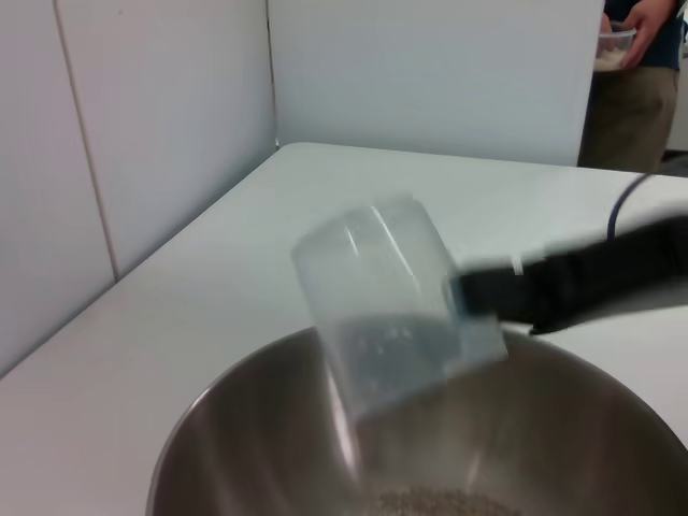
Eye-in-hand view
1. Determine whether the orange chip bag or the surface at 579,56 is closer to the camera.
no orange chip bag visible
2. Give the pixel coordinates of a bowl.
269,430
